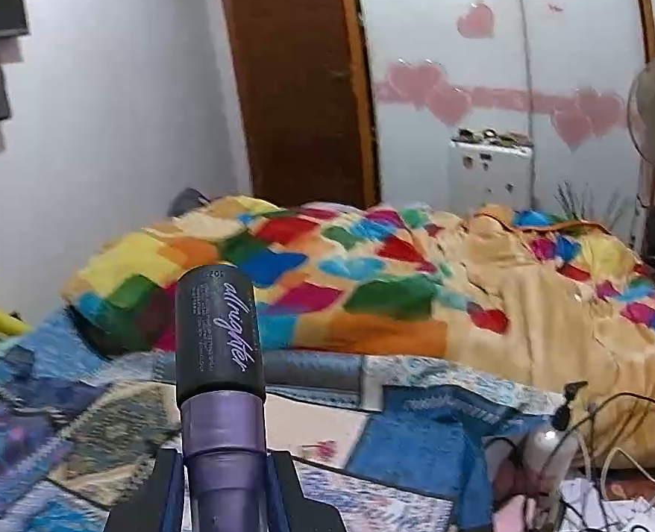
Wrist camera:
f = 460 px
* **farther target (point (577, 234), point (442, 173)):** Point (442, 173).
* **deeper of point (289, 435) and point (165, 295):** Point (165, 295).
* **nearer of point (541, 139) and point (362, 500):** Point (362, 500).
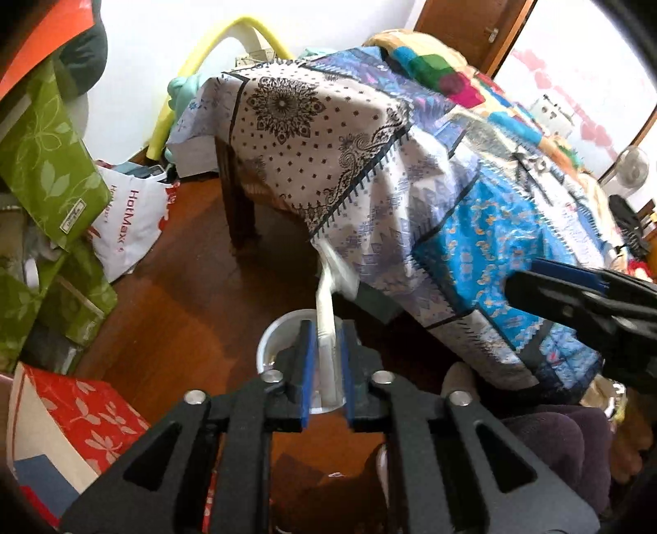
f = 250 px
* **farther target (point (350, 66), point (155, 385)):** Point (155, 385).
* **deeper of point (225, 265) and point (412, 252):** Point (225, 265).
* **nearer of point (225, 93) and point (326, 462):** Point (225, 93).
